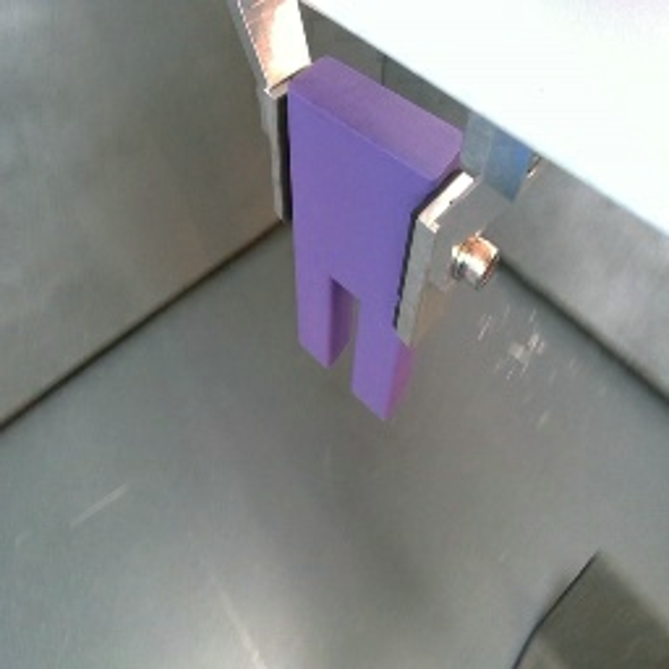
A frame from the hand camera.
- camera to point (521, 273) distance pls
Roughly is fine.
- 29 cm
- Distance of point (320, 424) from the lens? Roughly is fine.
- 24 cm
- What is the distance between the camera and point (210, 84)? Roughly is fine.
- 28 cm
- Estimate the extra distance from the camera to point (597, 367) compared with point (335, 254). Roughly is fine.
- 10 cm
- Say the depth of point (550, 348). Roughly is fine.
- 27 cm
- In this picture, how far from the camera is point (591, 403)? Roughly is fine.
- 25 cm
